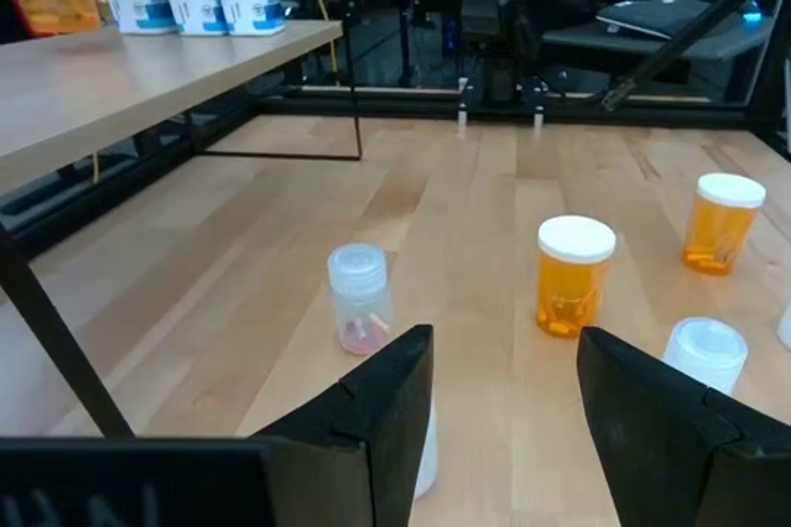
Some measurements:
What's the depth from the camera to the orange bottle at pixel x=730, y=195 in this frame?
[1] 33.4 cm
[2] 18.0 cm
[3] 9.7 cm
[1]
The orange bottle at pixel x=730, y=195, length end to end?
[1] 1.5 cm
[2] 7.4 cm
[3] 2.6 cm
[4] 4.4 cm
[2]
